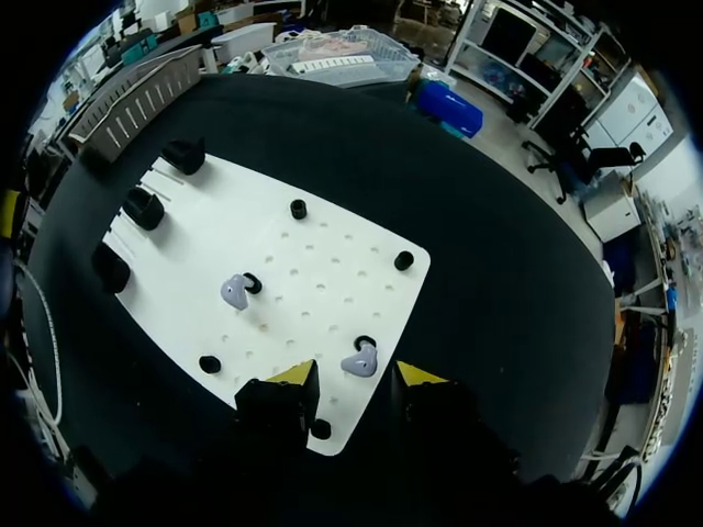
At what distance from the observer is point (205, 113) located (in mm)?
198

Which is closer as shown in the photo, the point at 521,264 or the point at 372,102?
the point at 521,264

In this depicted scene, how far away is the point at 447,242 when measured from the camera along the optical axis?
0.584 feet

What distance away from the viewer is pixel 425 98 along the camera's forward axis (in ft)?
2.69

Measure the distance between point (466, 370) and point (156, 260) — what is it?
0.851 ft

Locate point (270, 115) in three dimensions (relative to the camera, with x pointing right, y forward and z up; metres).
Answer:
(-0.095, 0.201, 0.179)

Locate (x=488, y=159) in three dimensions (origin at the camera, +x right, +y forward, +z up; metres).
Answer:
(0.160, 0.222, 0.141)

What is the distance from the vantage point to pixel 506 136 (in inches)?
60.07

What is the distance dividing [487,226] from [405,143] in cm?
11.7

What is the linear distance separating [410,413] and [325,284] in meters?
0.10

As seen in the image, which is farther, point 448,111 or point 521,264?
point 448,111

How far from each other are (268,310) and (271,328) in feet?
0.04

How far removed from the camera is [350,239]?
15.9 cm

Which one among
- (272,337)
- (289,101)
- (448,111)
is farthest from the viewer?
(448,111)

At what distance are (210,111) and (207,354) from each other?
0.957 ft

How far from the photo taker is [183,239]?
0.14 metres

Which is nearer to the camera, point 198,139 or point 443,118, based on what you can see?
point 198,139

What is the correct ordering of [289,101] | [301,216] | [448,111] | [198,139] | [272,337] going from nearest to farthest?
[272,337], [301,216], [198,139], [289,101], [448,111]

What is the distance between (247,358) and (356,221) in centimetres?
12.0

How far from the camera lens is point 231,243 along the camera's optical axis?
14.8 cm

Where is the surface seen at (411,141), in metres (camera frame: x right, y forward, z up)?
(0.058, 0.209, 0.142)

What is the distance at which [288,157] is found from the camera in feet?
0.60

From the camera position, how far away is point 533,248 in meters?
0.19
